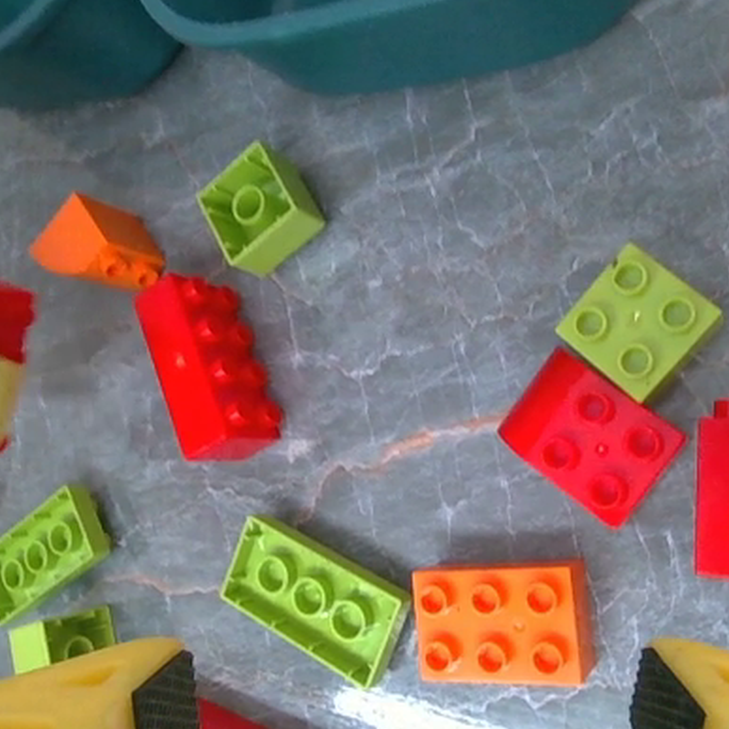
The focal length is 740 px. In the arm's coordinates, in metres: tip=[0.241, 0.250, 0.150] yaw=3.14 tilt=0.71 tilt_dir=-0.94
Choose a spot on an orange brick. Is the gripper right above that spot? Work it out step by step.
Orange brick: pixel (509, 622)
Spot straight below the gripper: (624, 560)
Offset right in the image: about -0.028 m
Offset up in the image: about -0.017 m
Image right, in the arm's axes = (cos(yaw), sin(yaw)) = (cos(3.14), sin(3.14)) = (-1.000, 0.002)
Image up, in the arm's axes = (-sin(yaw), cos(yaw)) = (-0.002, -1.000)
Move = offset right * image right + offset up * image up = -0.028 * (-1.000, 0.002) + (-0.017) * (-0.002, -1.000) = (0.028, 0.017) m
Target = tip + move = (0.241, 0.250) + (0.028, 0.017) = (0.269, 0.267) m
Length of the move = sqrt(0.028^2 + 0.017^2) = 0.033 m
Lined up (within 0.02 m)? 0.033 >= 0.02, so no
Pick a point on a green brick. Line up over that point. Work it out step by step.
Green brick: pixel (292, 584)
Spot straight below the gripper: (624, 560)
Offset right in the image: about -0.108 m
Offset up in the image: about -0.013 m
Image right, in the arm's axes = (cos(yaw), sin(yaw)) = (cos(3.14), sin(3.14)) = (-1.000, 0.002)
Image up, in the arm's axes = (-sin(yaw), cos(yaw)) = (-0.002, -1.000)
Move = offset right * image right + offset up * image up = -0.108 * (-1.000, 0.002) + (-0.013) * (-0.002, -1.000) = (0.108, 0.013) m
Target = tip + move = (0.241, 0.250) + (0.108, 0.013) = (0.349, 0.263) m
Length of the move = sqrt(0.108^2 + 0.013^2) = 0.109 m
Already lined up (within 0.02 m)? 0.109 >= 0.02, so no
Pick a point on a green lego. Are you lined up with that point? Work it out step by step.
Green lego: pixel (262, 213)
Spot straight below the gripper: (624, 560)
Offset right in the image: about -0.111 m
Offset up in the image: about 0.113 m
Image right, in the arm's axes = (cos(yaw), sin(yaw)) = (cos(3.14), sin(3.14)) = (-1.000, 0.002)
Image up, in the arm's axes = (-sin(yaw), cos(yaw)) = (-0.002, -1.000)
Move = offset right * image right + offset up * image up = -0.111 * (-1.000, 0.002) + 0.113 * (-0.002, -1.000) = (0.111, -0.113) m
Target = tip + move = (0.241, 0.250) + (0.111, -0.113) = (0.352, 0.137) m
Length of the move = sqrt(0.111^2 + (-0.113)^2) = 0.158 m
Lined up (within 0.02 m)? 0.158 >= 0.02, so no
